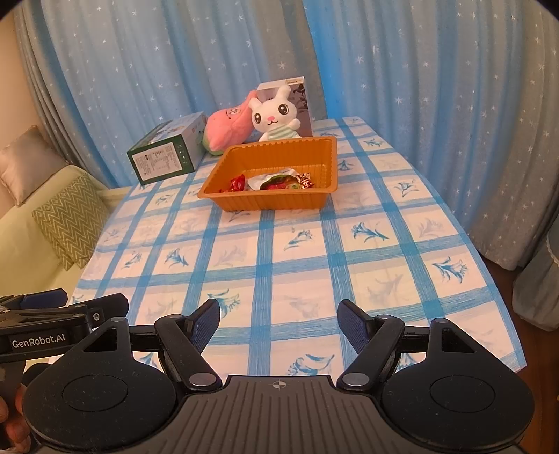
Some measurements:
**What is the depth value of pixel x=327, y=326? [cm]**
32.1cm.

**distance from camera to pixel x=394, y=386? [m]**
0.051m.

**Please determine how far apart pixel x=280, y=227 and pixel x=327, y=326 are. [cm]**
21.6cm.

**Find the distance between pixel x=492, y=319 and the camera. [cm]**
25.4cm.

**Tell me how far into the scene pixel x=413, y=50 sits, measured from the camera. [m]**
0.585m.

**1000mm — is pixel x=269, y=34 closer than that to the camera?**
Yes.

